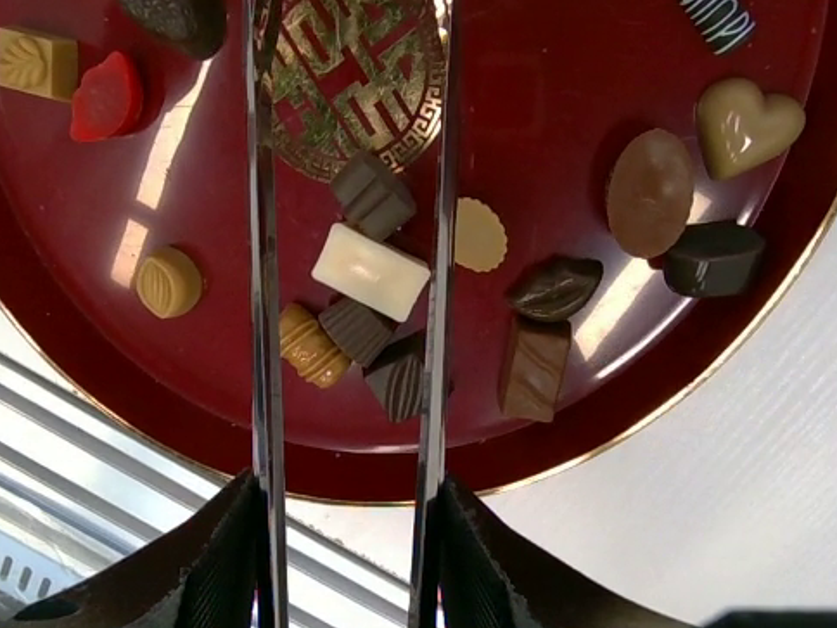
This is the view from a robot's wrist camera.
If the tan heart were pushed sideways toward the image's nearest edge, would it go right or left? right
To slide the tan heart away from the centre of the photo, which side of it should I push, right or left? left
